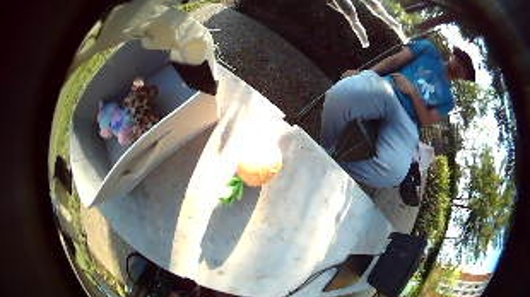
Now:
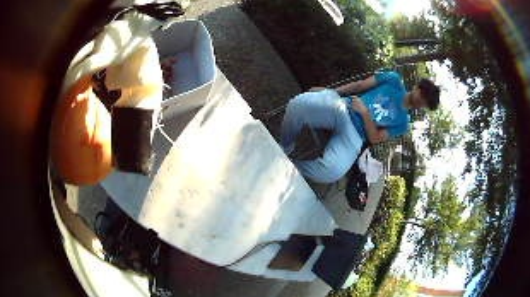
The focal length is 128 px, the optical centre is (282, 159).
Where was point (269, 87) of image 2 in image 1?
[294, 83]
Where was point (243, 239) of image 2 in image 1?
[297, 273]
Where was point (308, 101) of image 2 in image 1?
[350, 89]
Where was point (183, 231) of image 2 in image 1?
[225, 277]
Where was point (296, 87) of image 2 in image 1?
[323, 77]
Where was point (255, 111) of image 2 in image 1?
[287, 115]
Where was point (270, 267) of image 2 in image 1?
[325, 290]
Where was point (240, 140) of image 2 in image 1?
[278, 160]
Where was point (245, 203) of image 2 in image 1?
[296, 236]
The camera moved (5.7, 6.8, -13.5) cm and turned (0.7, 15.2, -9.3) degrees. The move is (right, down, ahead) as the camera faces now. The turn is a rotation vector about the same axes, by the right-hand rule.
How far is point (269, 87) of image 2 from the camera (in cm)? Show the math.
In image 1: (294, 83)
Lens distortion: too large to triangulate
Estimated depth ~ 109.8 cm
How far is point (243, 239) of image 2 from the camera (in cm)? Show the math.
In image 1: (297, 273)
Lens distortion: too large to triangulate
Estimated depth ~ 49.7 cm
